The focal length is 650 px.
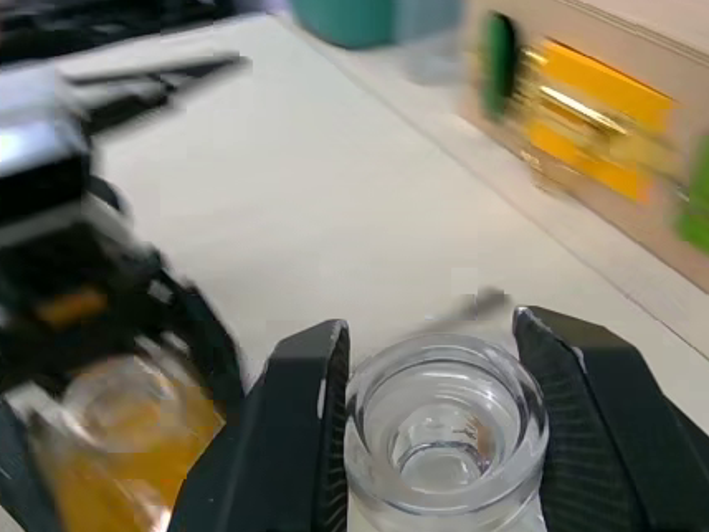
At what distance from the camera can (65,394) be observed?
0.201 m

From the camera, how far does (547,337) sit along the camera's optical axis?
3.40 inches

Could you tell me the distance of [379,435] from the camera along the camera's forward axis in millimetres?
92

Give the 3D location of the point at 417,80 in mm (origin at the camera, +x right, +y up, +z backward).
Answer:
(58, 170, -601)

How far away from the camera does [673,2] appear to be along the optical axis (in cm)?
37.6

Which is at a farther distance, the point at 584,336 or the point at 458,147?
the point at 458,147

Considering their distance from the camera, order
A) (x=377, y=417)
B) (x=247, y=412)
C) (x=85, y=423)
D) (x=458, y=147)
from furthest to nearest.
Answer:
1. (x=458, y=147)
2. (x=85, y=423)
3. (x=377, y=417)
4. (x=247, y=412)

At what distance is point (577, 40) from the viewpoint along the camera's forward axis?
0.404 meters

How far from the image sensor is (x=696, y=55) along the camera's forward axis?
335mm

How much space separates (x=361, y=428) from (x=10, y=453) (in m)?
0.132

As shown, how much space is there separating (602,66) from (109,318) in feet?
1.048

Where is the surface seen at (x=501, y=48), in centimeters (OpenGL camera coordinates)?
(10.4, 15.4, -46.3)

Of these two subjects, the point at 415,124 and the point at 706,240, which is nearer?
the point at 706,240

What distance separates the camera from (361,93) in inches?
22.97

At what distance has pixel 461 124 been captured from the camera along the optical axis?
0.533m

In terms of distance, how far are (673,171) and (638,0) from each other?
10.4cm

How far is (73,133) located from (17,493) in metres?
0.098

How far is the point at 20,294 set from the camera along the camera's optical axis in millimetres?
201

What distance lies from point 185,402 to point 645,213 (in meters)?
0.312

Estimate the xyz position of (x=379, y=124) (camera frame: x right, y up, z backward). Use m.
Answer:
(0.020, 0.116, -0.540)

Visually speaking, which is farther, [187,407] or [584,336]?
[187,407]

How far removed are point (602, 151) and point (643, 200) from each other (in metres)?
0.041

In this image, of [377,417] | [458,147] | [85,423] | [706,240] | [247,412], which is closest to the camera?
[247,412]
